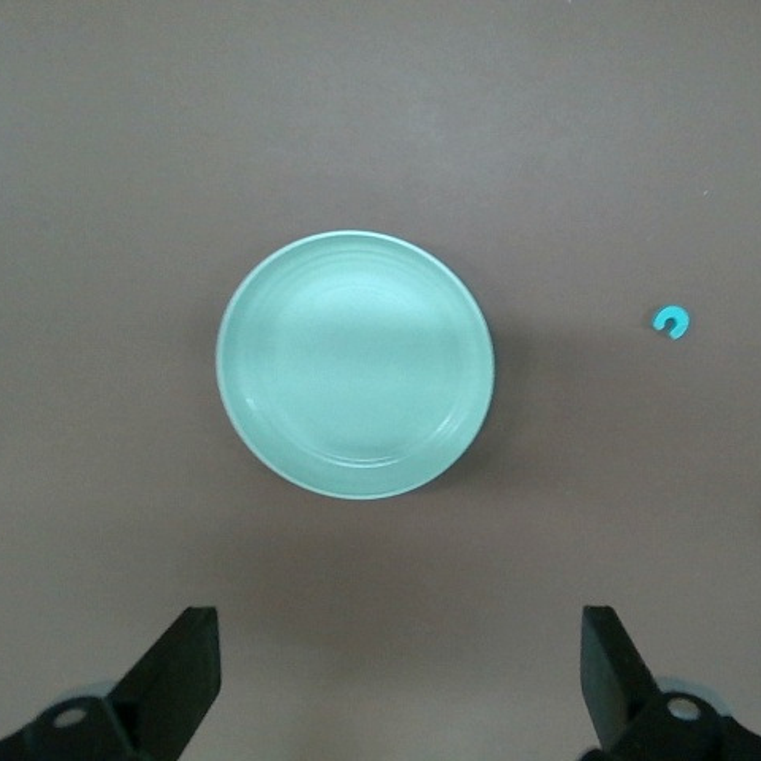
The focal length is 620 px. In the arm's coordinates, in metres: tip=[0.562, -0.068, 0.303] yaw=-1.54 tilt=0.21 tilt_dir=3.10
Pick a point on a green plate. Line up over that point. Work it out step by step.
Green plate: at (357, 344)
Going straight down, the gripper lands at: (432, 352)
Offset right in the image ≈ -0.056 m
Offset up in the image ≈ 0.007 m
Image right, in the arm's axes = (cos(yaw), sin(yaw)) = (cos(-1.54), sin(-1.54)) = (0.031, -1.000)
Image up, in the arm's axes = (-sin(yaw), cos(yaw)) = (1.000, 0.031)
Move = offset right × image right + offset up × image up = -0.056 × (0.031, -1.000) + 0.007 × (1.000, 0.031) = (0.005, 0.056) m
Target = tip + move = (0.562, -0.068) + (0.005, 0.056) = (0.567, -0.012) m
Length of the move = √(0.005² + 0.056²) = 0.056 m
Lined up already (within 0.02 m)? 0.056 ≥ 0.02, so no
